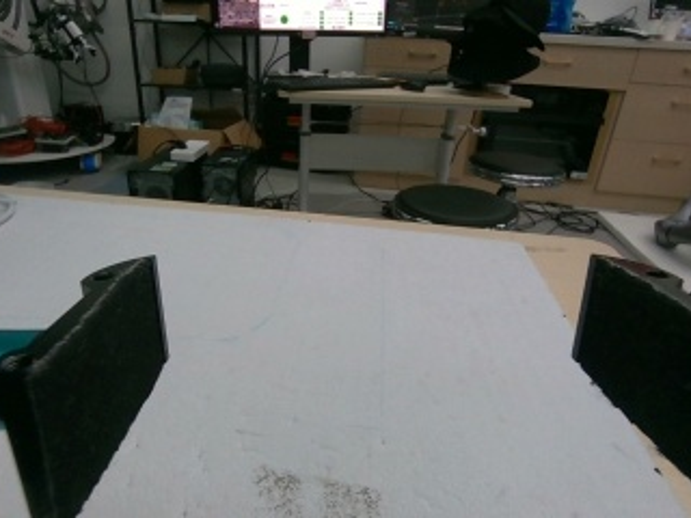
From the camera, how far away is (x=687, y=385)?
0.252 feet

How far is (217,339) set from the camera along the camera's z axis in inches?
10.49

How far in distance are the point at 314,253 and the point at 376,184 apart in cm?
241.4

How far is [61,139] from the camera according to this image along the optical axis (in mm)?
2584

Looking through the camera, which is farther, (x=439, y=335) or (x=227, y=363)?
(x=439, y=335)

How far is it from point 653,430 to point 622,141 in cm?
284.8

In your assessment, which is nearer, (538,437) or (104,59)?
(538,437)

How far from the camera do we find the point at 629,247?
214.7 cm

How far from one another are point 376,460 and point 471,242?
0.26m

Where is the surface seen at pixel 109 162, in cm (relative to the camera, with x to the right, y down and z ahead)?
(-147.7, -60.0, 283.8)

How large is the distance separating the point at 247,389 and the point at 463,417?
0.10 m

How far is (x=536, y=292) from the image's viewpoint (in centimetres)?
34.8

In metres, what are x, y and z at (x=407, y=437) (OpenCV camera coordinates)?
(0.027, 0.080, 0.212)

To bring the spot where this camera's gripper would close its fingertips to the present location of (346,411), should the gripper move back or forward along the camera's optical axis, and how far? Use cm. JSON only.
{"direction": "forward", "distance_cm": 11.1}

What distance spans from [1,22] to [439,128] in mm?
2297

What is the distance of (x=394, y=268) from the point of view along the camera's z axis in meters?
0.36

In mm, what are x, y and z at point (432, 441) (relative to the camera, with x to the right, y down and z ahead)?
(39, 81, 212)

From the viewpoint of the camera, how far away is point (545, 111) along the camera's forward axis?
2561mm

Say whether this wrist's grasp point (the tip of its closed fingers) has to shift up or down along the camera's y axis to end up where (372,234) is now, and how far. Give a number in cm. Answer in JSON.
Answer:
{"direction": "up", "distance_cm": 2.9}

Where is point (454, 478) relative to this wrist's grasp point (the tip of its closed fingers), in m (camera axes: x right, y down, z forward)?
(0.042, 0.083, 0.082)

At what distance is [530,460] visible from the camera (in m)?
0.21

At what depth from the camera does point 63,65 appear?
2.96 m

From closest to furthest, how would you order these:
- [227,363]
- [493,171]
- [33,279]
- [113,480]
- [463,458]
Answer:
[113,480] < [463,458] < [227,363] < [33,279] < [493,171]

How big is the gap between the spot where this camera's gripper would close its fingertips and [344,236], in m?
0.30

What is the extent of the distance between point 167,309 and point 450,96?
1.43 m

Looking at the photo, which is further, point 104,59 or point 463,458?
point 104,59

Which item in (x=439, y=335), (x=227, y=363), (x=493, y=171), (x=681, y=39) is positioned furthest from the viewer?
(x=681, y=39)
